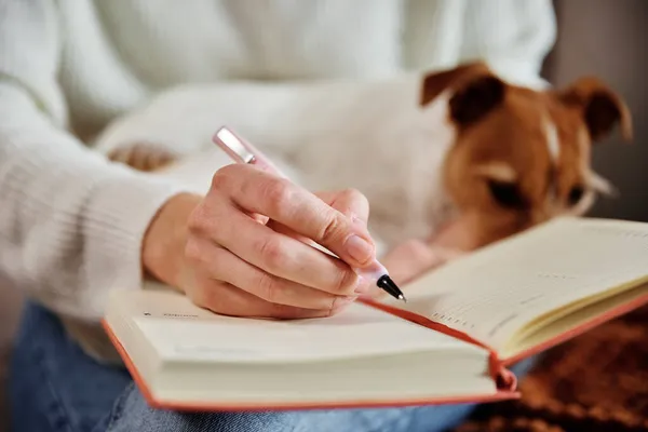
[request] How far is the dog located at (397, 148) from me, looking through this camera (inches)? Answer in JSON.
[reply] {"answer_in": 32.7}
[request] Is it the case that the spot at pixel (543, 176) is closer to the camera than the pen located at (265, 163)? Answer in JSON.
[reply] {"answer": false}
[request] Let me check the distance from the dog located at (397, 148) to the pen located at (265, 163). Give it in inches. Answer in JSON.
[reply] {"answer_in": 14.0}
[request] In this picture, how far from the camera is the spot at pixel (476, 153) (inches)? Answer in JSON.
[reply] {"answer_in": 32.1}
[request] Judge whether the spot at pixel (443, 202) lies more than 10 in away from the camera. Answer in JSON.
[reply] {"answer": true}
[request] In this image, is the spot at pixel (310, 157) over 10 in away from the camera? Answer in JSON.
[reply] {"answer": true}
